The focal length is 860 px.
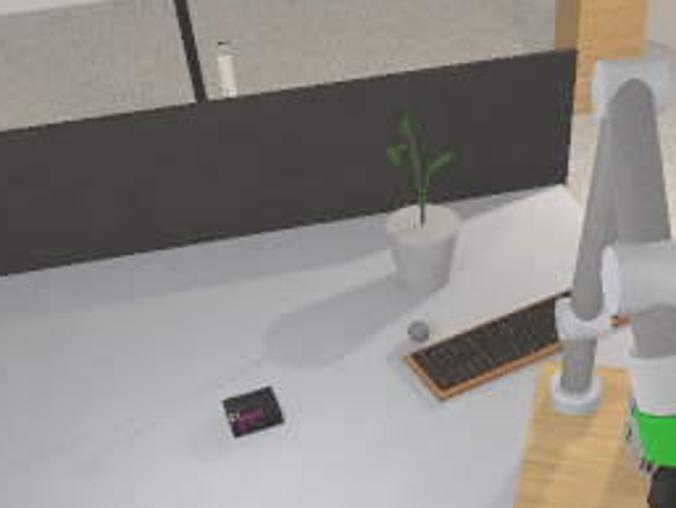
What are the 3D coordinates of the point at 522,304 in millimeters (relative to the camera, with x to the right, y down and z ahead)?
(357, 96, 1628)

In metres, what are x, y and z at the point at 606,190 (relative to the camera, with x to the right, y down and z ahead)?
(0.345, -0.079, 1.094)

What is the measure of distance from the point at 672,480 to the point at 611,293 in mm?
186

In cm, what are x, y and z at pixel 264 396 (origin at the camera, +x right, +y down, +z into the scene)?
(-12.1, 24.1, 144.5)

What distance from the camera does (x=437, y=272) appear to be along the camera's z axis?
65.04 inches

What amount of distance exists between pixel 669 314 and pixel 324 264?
1.080 metres

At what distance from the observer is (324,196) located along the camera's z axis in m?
1.898

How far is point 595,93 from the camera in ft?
3.375

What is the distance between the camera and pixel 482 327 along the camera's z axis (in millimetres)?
1559

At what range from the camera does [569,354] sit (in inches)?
52.22

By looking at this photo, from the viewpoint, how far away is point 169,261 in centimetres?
186.6

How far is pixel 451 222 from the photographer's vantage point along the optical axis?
1650 millimetres

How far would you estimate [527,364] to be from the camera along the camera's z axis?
58.25 inches

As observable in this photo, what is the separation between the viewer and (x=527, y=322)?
1558mm
